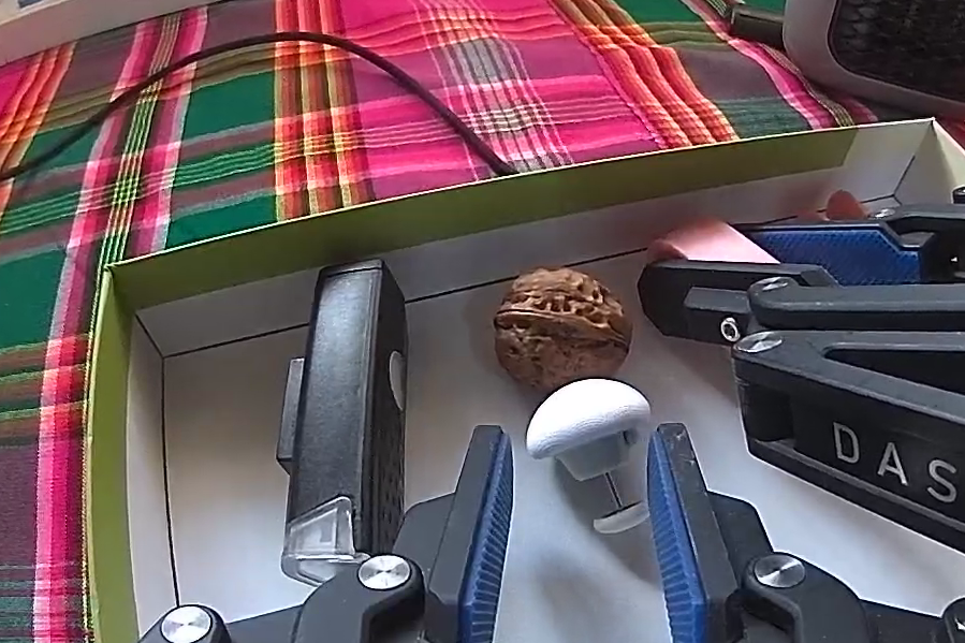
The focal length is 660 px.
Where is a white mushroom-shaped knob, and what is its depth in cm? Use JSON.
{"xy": [585, 428], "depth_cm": 12.4}
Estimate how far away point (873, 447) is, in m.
0.075
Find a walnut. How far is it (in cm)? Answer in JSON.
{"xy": [561, 326], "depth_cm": 13.8}
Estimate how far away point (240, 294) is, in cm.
14.0
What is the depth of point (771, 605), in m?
0.072
